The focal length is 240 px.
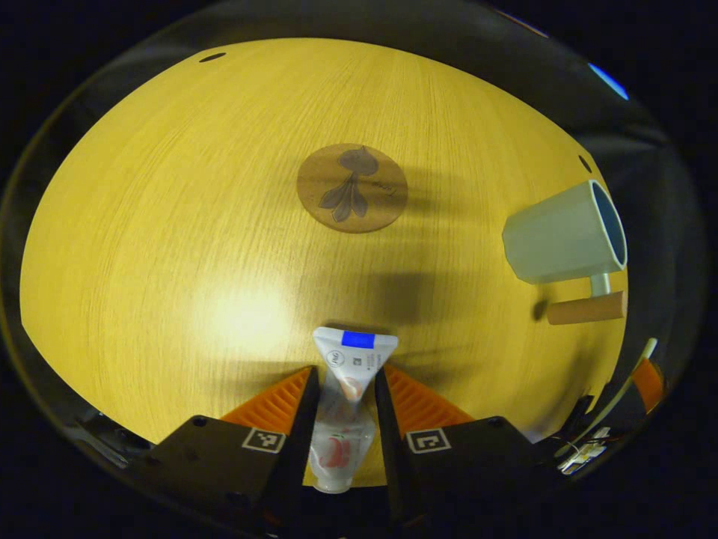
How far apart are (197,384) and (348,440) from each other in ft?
0.38

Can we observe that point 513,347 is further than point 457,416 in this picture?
Yes

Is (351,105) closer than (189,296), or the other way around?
(189,296)

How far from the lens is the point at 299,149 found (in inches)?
6.85

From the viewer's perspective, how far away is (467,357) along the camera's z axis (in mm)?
178

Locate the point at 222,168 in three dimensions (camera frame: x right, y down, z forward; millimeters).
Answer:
(-109, -94, 155)

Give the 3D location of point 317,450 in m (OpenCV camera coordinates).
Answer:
(-0.025, 0.132, 0.111)

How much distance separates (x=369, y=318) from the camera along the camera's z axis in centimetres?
16.4

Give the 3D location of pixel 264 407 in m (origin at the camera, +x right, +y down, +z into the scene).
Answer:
(-0.046, 0.077, 0.092)

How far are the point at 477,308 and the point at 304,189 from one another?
180 mm

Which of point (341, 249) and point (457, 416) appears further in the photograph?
point (341, 249)

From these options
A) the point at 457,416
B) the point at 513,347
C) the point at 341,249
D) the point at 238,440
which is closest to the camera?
the point at 238,440

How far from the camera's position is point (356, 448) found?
11.4 cm

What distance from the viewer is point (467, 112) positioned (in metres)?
0.24

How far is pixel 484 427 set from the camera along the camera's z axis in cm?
6.5

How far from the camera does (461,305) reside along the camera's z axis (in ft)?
0.61

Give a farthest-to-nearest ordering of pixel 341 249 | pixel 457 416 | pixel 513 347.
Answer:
1. pixel 513 347
2. pixel 341 249
3. pixel 457 416

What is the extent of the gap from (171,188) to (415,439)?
0.24 metres

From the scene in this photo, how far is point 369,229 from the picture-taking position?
17.5cm

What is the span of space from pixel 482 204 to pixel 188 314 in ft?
0.91

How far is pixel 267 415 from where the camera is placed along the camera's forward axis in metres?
0.09

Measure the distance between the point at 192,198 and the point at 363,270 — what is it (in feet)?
0.49

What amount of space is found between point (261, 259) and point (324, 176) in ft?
0.29
